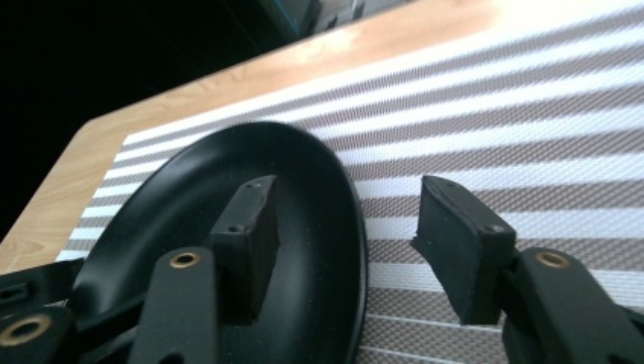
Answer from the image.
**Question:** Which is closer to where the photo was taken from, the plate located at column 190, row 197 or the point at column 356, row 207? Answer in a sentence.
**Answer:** Weighing the plate located at column 190, row 197 against the point at column 356, row 207 for camera distance, the nearer is the point at column 356, row 207.

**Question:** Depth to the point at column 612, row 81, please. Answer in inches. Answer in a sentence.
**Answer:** Seen from the camera, the point at column 612, row 81 lies at a depth of 5.5 inches.

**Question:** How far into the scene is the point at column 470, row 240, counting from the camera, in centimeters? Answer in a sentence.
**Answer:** The point at column 470, row 240 has a depth from the camera of 6.9 centimeters.

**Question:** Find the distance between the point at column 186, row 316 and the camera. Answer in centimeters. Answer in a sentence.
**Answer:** In this image, the depth of the point at column 186, row 316 is roughly 5.7 centimeters.

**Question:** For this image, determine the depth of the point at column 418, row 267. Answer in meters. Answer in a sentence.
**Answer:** From where the picture was taken, the point at column 418, row 267 is about 0.142 meters away.

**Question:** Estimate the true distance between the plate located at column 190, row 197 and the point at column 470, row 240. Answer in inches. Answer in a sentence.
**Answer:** The distance of the plate located at column 190, row 197 from the point at column 470, row 240 is about 8.0 inches.

